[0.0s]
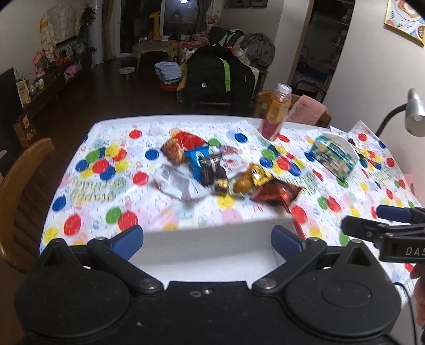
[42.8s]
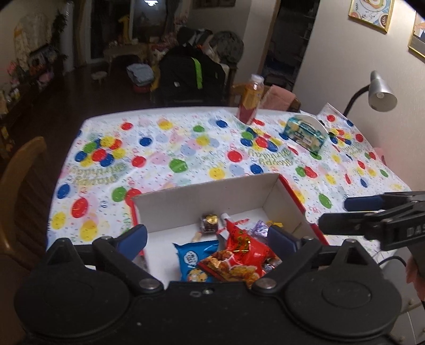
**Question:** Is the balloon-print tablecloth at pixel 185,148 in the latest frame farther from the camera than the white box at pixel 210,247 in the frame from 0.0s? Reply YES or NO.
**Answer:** YES

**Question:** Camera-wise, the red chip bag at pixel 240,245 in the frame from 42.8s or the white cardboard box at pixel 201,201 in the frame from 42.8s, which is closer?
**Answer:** the red chip bag

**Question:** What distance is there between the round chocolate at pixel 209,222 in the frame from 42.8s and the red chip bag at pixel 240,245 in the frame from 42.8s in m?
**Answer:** around 0.109 m

